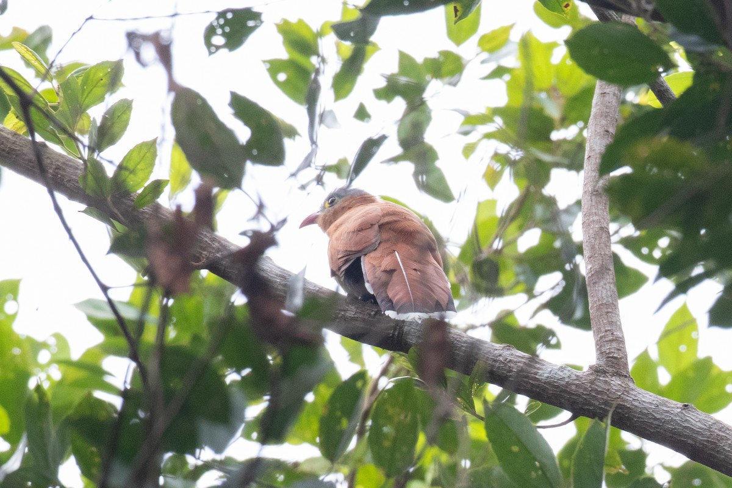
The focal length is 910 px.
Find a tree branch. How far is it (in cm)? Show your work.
Pixel: (601, 238)
Opposite edges: (597, 82), (606, 371)
Size in pixels = √((606 − 597)² + (371 − 82)²) = 289 px
Actual size ≈ 32.2 cm
Depth = focal length × actual size / size in pixels = 910 × 32.2 / 289 = 101.4 cm
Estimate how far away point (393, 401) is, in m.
0.737
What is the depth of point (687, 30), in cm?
64.2
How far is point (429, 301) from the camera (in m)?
1.102
